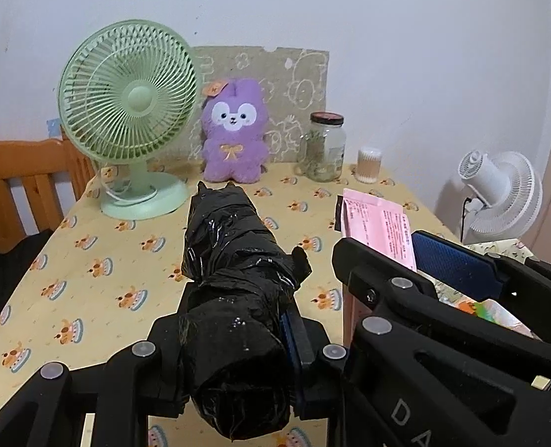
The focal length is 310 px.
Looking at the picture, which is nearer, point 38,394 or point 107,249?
point 38,394

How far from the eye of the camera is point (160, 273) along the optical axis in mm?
377

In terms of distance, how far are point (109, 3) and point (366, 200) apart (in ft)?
2.255

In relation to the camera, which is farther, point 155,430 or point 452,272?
point 155,430

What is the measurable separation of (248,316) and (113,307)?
0.308 meters

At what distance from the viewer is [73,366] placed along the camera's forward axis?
23.6 cm

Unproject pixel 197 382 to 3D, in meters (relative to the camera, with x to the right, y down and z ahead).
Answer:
(-0.017, 0.037, 0.063)

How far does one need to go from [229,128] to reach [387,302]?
0.558m

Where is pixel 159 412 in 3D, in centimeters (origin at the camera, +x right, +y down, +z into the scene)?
(-2.7, 4.7, 6.1)

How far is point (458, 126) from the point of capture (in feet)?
2.556

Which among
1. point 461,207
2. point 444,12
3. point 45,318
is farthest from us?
point 461,207

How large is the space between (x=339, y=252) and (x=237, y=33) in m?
0.619

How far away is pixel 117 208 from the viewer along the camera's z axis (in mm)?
486

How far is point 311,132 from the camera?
61.7cm

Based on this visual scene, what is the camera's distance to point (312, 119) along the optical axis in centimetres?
60.7

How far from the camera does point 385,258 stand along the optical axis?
10.7 centimetres

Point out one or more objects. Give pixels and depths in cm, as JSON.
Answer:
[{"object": "yellow cake-patterned worktop", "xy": [113, 263], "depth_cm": 38.0}, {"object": "crinkled black plastic-wrapped roll", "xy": [237, 288], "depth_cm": 9.2}]

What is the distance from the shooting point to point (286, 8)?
1.820ft
